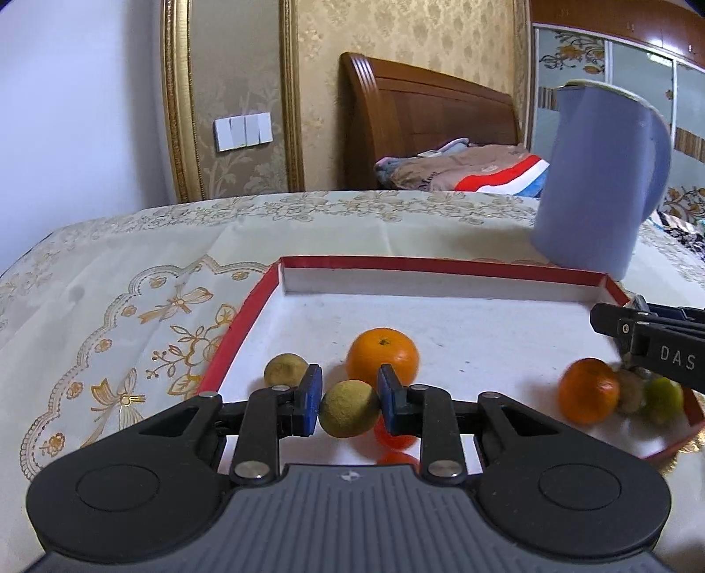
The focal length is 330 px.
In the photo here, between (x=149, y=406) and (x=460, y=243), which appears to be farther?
(x=460, y=243)

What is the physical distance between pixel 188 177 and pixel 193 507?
83.8 centimetres

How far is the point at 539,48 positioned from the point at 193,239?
376.4 cm

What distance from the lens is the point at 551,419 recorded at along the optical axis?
0.240ft

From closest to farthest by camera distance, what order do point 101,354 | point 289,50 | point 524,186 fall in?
point 101,354 < point 289,50 < point 524,186

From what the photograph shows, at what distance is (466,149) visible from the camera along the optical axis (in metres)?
1.326

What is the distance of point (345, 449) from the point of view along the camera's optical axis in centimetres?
16.3

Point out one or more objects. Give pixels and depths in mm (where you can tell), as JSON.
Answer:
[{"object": "tablecloth", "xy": [132, 273], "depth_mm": 324}, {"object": "big orange", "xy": [382, 356]}, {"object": "red fruit", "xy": [395, 441]}, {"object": "small brown-green ball fruit", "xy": [348, 408], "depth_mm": 125}, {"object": "green fruit", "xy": [663, 399]}, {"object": "blue jug", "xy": [604, 176], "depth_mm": 265}]

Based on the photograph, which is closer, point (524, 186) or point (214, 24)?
point (214, 24)

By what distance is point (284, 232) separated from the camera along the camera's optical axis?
400 millimetres

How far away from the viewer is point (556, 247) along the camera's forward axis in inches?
13.32

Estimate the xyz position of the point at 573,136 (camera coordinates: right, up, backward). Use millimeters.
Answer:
(253, 177, -277)

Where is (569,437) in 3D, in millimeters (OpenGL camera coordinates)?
(53, -35, -61)

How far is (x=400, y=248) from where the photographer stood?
362 millimetres

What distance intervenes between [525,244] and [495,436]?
0.375 metres

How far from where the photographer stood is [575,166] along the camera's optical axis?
11.36 inches

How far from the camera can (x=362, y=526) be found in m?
0.045

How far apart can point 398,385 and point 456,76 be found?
192.3 centimetres
